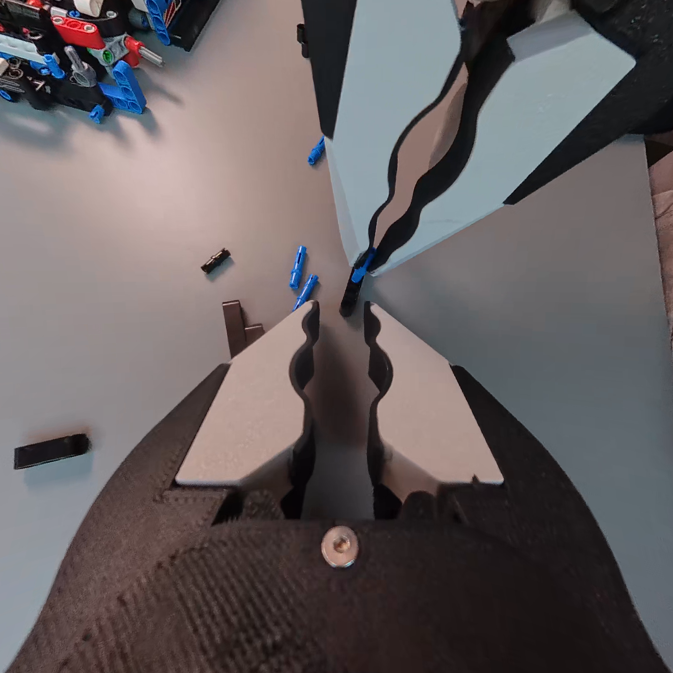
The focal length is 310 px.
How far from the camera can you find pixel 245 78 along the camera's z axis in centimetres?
20.8

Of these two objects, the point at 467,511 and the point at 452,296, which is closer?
the point at 467,511

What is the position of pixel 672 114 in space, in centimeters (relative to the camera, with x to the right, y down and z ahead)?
(25.5, -16.8, 22.8)

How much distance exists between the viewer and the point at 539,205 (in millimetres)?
201

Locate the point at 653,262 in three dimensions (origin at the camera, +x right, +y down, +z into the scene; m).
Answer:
(0.205, -0.048, 0.195)

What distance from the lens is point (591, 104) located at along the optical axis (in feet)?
0.24

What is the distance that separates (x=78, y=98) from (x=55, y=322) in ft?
0.43

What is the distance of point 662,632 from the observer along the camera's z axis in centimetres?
13.0

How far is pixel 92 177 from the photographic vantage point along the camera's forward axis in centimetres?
17.1

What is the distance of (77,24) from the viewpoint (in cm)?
16.9

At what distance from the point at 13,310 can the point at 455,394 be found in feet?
0.63

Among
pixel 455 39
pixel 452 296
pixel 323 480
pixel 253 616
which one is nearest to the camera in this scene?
pixel 253 616

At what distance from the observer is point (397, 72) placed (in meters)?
0.07

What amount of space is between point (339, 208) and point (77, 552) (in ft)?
0.38

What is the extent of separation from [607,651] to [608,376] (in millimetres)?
172

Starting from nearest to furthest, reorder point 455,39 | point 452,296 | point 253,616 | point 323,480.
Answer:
point 253,616, point 455,39, point 323,480, point 452,296

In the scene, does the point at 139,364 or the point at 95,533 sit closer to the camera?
the point at 95,533

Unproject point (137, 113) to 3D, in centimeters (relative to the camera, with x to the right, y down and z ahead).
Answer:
(-11.9, -13.4, 18.8)

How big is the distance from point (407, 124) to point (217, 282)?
4.53 inches

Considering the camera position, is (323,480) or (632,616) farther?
(323,480)

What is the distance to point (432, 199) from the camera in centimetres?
10.4

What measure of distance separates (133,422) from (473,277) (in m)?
0.19

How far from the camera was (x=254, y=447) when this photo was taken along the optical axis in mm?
71
